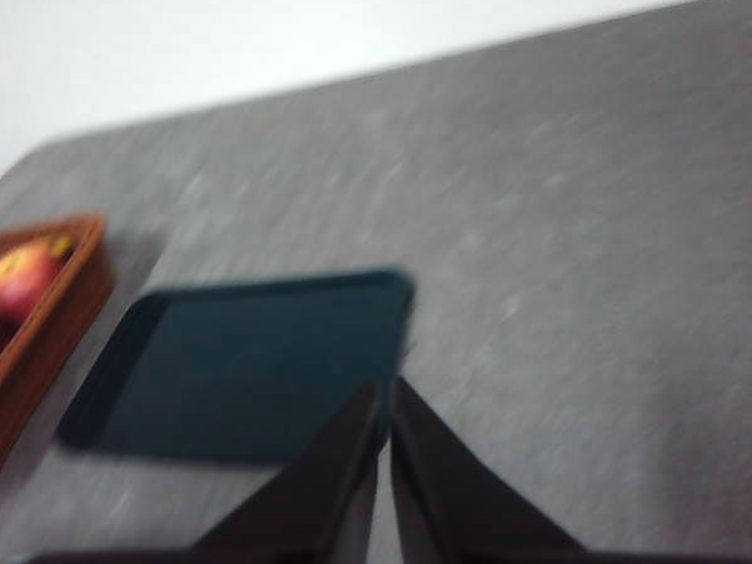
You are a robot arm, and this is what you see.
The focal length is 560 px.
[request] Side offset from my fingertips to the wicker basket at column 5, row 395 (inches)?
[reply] Just about 11.4 inches to the left.
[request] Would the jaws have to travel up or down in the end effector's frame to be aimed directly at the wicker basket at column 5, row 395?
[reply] Move down.
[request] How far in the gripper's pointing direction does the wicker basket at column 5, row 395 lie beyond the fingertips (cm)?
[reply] Approx. 26.4 centimetres.
